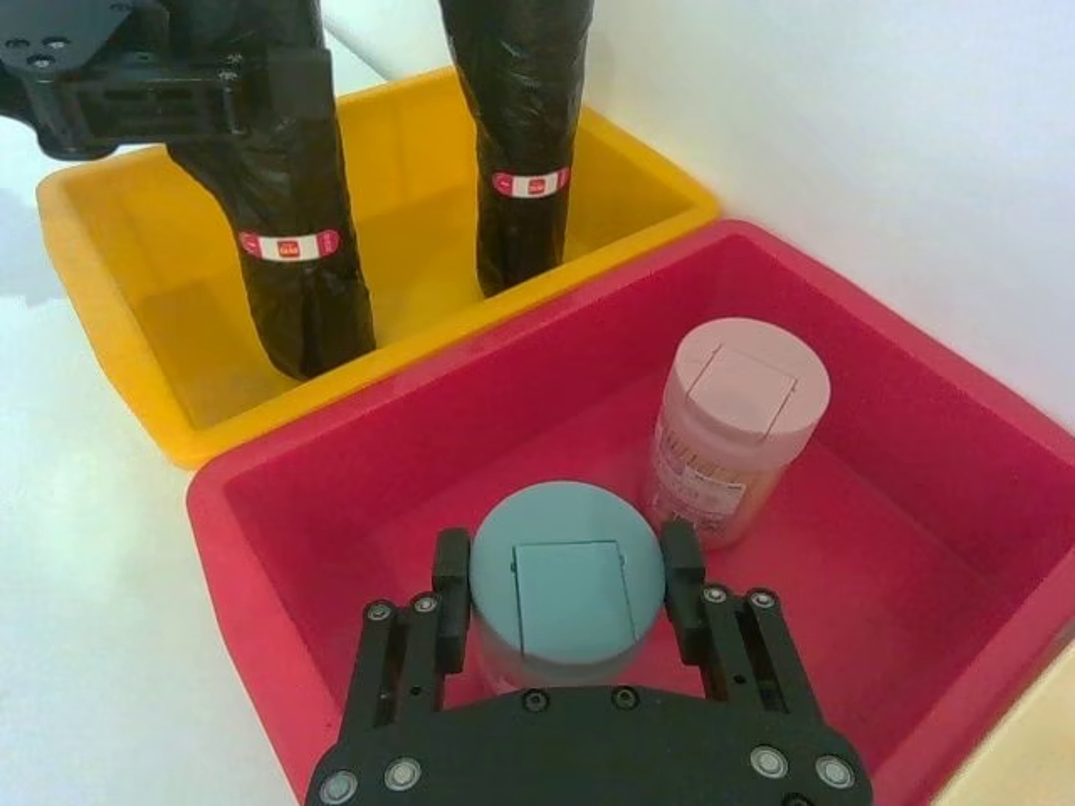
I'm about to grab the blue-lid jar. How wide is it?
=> 46 mm
